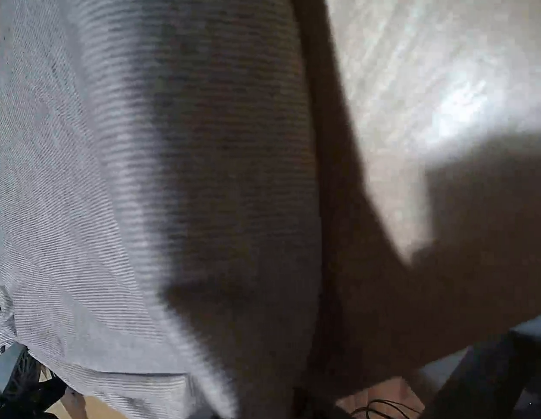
distance from camera to the spot at pixel column 260, row 406 in mm? No need to be exact. Answer in JSON.
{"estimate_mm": 81}

How far away from the viewer does the spot at pixel column 254, row 308 sit in mm? No need to be exact. Answer in JSON.
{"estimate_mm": 82}

How far into the scene is the spot at pixel column 195, row 105, counting from the camera in mm? No need to be exact. Answer in JSON.
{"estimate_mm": 75}

If I'm looking through this camera, how far away is the spot at pixel column 278, row 207 in mm? No need to be exact. Answer in JSON.
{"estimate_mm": 83}

Quick one: depth of the spot at pixel column 168, row 51 in mm? No need to be exact. Answer in JSON.
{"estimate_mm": 73}

Compute the depth of the spot at pixel column 323, row 174 in camera coordinates. Give it in mm. No need to be exact. Answer in JSON.
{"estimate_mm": 90}

